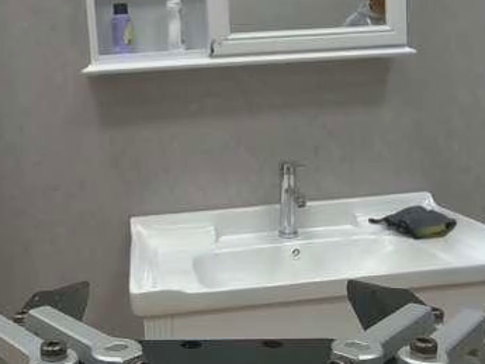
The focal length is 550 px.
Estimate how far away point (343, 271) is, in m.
1.31
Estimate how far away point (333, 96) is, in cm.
141.4
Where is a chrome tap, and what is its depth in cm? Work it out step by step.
Pixel: (293, 200)
Edge pixels: (291, 238), (293, 162)
Span in pixels = sqrt((293 - 291)^2 + (238 - 162)^2) = 76 px
Actual span ≈ 19.2 cm
Distance from the camera = focal length * actual span / span in pixels = 550 * 19.2 / 76 = 138.9 cm
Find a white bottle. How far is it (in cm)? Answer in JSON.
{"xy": [175, 3], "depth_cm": 126.9}
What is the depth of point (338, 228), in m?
1.42
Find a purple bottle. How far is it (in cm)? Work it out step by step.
Pixel: (124, 34)
Edge pixels: (121, 3), (124, 52)
Span in pixels = sqrt((124 - 121)^2 + (52 - 3)^2) = 49 px
Actual span ≈ 11.4 cm
Distance from the camera = focal length * actual span / span in pixels = 550 * 11.4 / 49 = 128.0 cm
